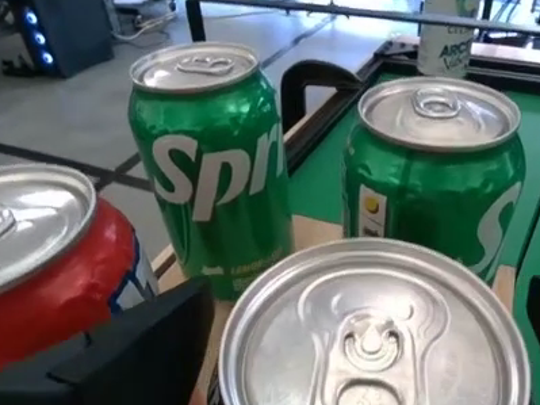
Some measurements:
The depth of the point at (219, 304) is 24.3 cm.
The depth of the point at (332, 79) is 52.8 cm.
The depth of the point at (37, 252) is 11.1 cm.
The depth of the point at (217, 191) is 19.6 cm.
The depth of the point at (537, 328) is 9.5 cm.
